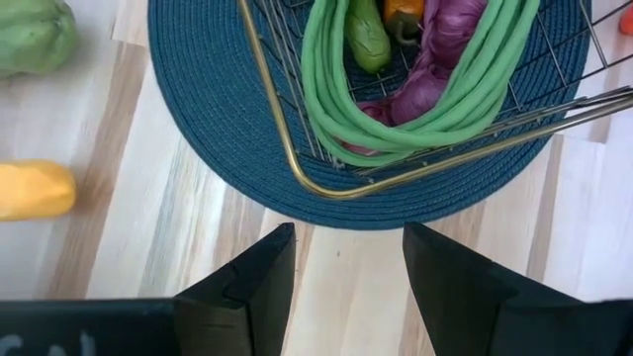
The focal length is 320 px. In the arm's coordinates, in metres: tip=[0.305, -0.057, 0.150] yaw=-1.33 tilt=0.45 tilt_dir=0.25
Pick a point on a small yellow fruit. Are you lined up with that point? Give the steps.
Small yellow fruit: at (38, 191)
Going straight down, the gripper lands at: (333, 222)
Error right in the image ≈ -0.221 m
Error up in the image ≈ 0.023 m
Image right, in the arm's axes = (cos(yaw), sin(yaw)) = (cos(-1.33), sin(-1.33)) = (0.238, -0.971)
Image up, in the arm's axes = (-sin(yaw), cos(yaw)) = (0.971, 0.238)
Move = error right × image right + error up × image up = -0.221 × (0.238, -0.971) + 0.023 × (0.971, 0.238) = (-0.030, 0.220) m
New position = tip + move = (0.305, -0.057) + (-0.030, 0.220) = (0.275, 0.163) m
Distance to move = √((-0.030)² + 0.220²) = 0.222 m
Lined up (within 0.02 m)? 0.222 ≥ 0.02, so no
